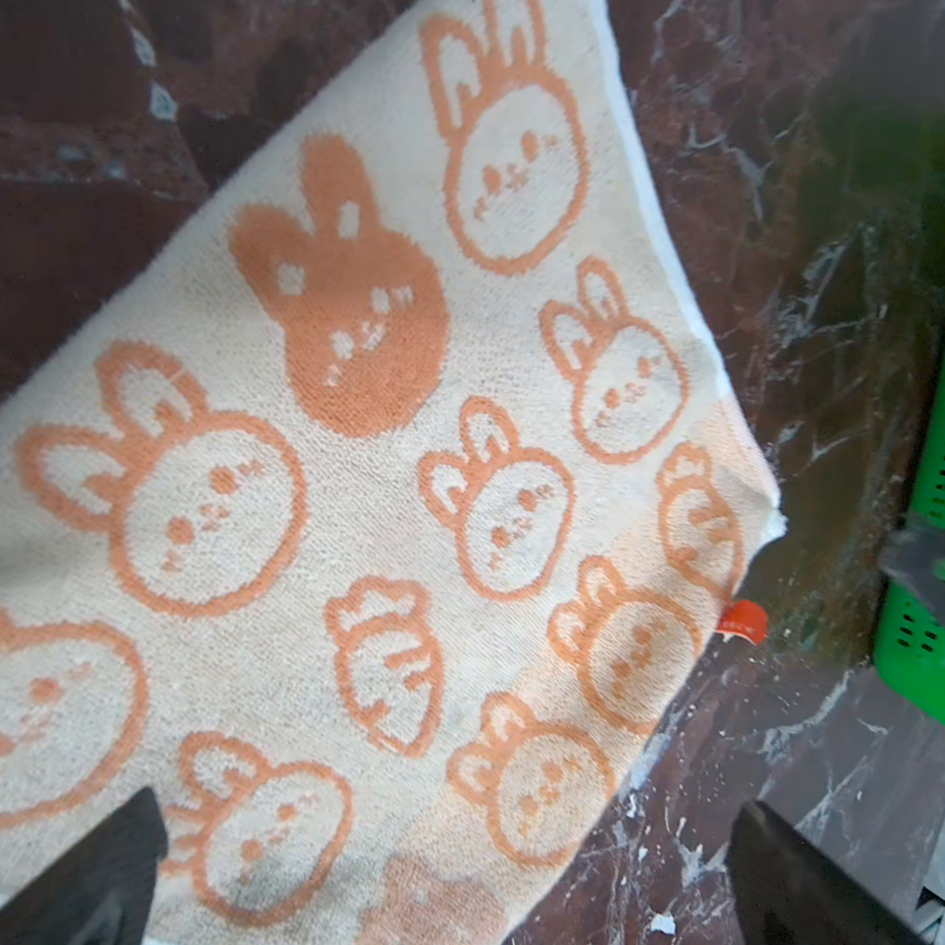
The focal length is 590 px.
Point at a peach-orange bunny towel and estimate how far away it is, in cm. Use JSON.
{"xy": [325, 564], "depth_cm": 16.1}
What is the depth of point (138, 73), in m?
0.12
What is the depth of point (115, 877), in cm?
8.4
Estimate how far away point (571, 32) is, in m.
0.16
